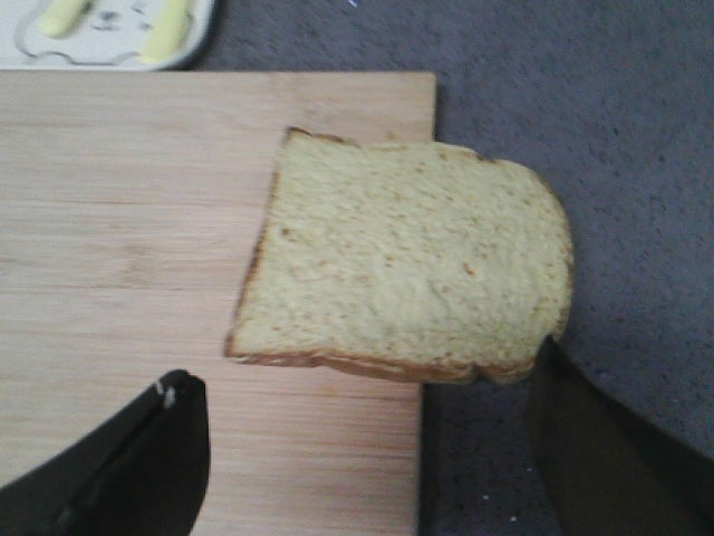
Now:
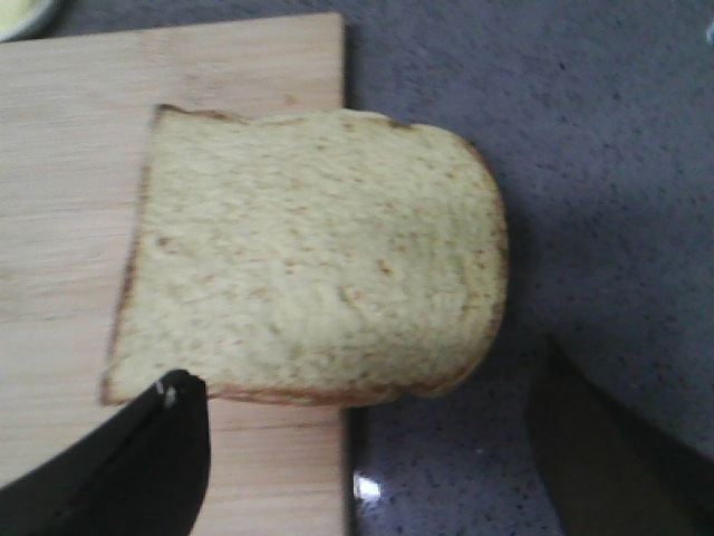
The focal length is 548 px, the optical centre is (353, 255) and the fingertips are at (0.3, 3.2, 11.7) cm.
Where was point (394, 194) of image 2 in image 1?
[479, 212]
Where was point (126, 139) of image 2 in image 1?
[253, 154]
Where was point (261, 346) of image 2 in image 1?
[362, 322]
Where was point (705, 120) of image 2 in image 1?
out of view
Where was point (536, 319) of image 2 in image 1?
[589, 335]
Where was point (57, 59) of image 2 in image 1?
[200, 88]
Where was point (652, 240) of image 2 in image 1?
[691, 278]
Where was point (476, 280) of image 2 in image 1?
[547, 287]
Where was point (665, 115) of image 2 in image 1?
[703, 178]
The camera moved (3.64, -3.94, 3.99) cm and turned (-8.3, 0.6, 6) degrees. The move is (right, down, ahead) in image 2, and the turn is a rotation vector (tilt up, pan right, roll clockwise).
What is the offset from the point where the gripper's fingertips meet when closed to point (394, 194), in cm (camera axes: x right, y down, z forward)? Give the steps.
Match in image 1: (479, 212)
Lens distortion: small
Without the rotation = (479, 212) rotated by (8.3, -0.6, -6) degrees = (466, 118)
Shift in y = 118 - 194 = -76 px
Pixels from centre = 118 - 255 = -137 px
Depth = (focal length × move down - pixels from centre × move ahead) / shift = (548 × (-3.94) - (-137) × 3.99) / (-76) = (-2159.12 - (-546.63)) / (-76) = -1612.49 / (-76) = 21.2 cm
Right of the camera = (x - centre x) × depth / focal length = (394 - 353) × 21.2 / 548 = 1.6 cm
Down from the camera = (y - centre y) × depth / focal length = (194 - 255) × 21.2 / 548 = -2.4 cm
Offset = (right, down, depth) - fingertips = (1.6, -2.4, 21.2) - (0.3, 3.2, 11.7) = (1.3, -5.6, 9.5) cm
Is that point where the fingertips would close? no
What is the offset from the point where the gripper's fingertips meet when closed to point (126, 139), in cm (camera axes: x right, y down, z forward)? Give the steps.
Match in image 1: (253, 154)
Lens distortion: small
Without the rotation = (253, 154) rotated by (8.3, -0.6, -6) degrees = (229, 81)
Shift in x = 229 - 126 = 103 px
Pixels from centre = 229 - 353 = -124 px
Depth = (focal length × move right - pixels from centre × move ahead) / shift = (548 × 3.64 - (-124) × 3.99) / 103 = (1994.72 - (-494.76)) / 103 = 2489.48 / 103 = 24.2 cm
Right of the camera = (x - centre x) × depth / focal length = (126 - 353) × 24.2 / 548 = -10.0 cm
Down from the camera = (y - centre y) × depth / focal length = (139 - 255) × 24.2 / 548 = -5.1 cm
Offset = (right, down, depth) - fingertips = (-10.0, -5.1, 24.2) - (0.3, 3.2, 11.7) = (-10.3, -8.3, 12.5) cm
Is that point where the fingertips would close? no
